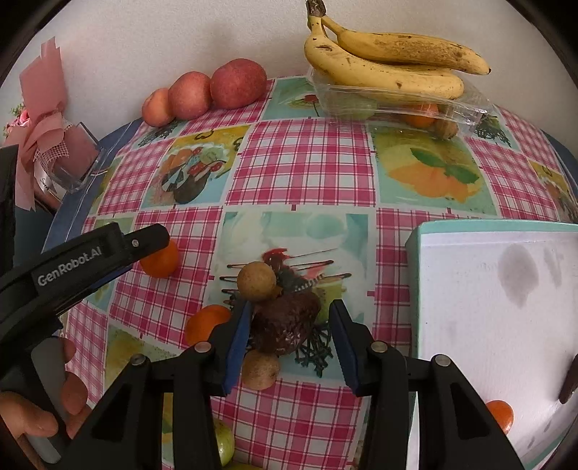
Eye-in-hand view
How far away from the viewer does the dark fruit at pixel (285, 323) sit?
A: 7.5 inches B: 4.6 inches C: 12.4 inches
B

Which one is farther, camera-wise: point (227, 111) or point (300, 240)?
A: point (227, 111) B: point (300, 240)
A

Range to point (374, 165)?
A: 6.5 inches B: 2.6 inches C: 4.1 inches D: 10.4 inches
A

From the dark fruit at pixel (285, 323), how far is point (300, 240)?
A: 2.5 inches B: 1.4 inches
A

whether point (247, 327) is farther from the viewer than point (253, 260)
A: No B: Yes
A

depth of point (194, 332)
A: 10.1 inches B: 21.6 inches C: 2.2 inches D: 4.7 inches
D

